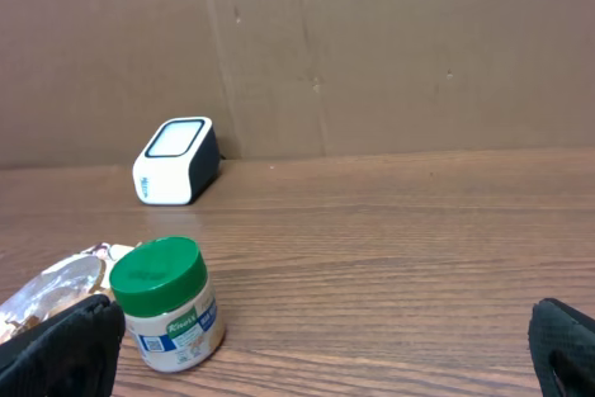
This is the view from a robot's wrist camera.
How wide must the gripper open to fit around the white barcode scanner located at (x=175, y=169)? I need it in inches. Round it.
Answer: Best guess: 5 in.
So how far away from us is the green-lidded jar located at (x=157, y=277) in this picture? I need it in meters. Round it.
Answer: Estimated at 0.29 m.
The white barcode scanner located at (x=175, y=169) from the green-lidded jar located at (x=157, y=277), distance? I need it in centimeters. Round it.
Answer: They're about 29 cm apart.
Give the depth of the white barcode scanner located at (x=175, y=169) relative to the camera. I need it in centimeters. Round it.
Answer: Roughly 56 cm from the viewpoint.
